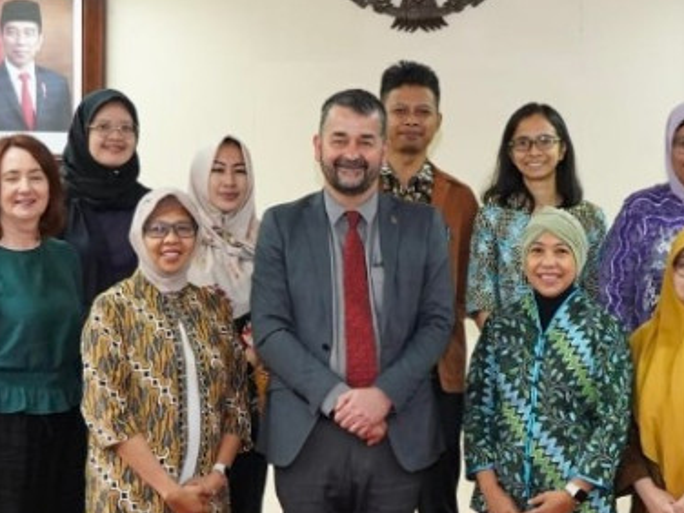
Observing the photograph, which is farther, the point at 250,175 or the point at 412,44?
the point at 412,44

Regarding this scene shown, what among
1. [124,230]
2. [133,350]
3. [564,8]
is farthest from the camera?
[564,8]

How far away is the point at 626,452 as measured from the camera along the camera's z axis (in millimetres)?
4174

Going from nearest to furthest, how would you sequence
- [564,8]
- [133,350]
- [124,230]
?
[133,350], [124,230], [564,8]

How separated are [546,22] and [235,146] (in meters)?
2.42

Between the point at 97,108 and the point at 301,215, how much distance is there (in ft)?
2.75

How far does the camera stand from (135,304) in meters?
4.00

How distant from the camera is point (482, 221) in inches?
192

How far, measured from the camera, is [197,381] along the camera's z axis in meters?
4.02

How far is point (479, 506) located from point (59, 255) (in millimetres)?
1217

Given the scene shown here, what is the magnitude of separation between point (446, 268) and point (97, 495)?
102 centimetres

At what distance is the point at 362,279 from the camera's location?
4.18 metres

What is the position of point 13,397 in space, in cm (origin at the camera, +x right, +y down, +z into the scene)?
(-78, 34, 406)

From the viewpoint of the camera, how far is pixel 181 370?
13.2 ft

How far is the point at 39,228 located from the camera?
424 cm

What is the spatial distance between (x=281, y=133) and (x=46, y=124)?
38.2 inches

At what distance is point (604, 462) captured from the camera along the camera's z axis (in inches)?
159

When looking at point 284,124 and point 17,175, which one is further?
point 284,124

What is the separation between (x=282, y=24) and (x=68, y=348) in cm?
324

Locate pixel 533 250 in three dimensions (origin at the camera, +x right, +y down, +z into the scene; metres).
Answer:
(0.48, -0.02, 4.14)

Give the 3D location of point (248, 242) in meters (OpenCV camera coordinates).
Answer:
(-0.28, -0.04, 5.04)

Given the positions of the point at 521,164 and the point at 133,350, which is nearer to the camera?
the point at 133,350

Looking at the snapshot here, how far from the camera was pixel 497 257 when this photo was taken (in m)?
4.84
